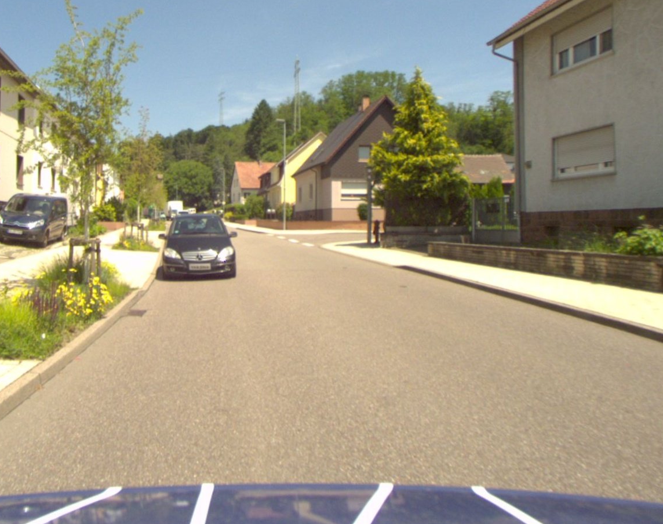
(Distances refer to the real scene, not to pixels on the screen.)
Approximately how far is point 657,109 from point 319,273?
8.65m

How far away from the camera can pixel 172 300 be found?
10.1 m

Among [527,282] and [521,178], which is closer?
[527,282]

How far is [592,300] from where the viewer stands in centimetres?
1012

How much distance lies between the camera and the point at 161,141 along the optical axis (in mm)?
20546

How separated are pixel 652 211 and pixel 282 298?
942 cm

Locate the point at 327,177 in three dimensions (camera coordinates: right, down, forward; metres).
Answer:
(-0.74, -6.64, 41.92)

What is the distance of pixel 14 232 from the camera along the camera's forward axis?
16.2 metres

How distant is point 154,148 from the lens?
19712mm

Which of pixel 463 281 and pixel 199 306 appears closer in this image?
pixel 199 306

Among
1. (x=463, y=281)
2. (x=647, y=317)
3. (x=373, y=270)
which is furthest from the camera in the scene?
(x=373, y=270)

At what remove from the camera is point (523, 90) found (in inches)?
723

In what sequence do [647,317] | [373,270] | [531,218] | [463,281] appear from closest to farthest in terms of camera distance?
[647,317] < [463,281] < [373,270] < [531,218]

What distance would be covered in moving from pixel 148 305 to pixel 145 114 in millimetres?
13584

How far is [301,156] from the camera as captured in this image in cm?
5960

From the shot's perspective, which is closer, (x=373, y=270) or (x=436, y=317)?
(x=436, y=317)

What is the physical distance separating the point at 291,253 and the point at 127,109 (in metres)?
12.1

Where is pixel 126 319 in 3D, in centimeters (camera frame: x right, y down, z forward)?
(-336, 94, 810)

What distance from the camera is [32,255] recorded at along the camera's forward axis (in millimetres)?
15688

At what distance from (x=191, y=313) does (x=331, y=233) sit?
2540 cm

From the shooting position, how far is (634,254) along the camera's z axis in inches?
431

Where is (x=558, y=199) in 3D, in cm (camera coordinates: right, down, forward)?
(628, -190, 1729)

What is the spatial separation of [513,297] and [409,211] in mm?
11639
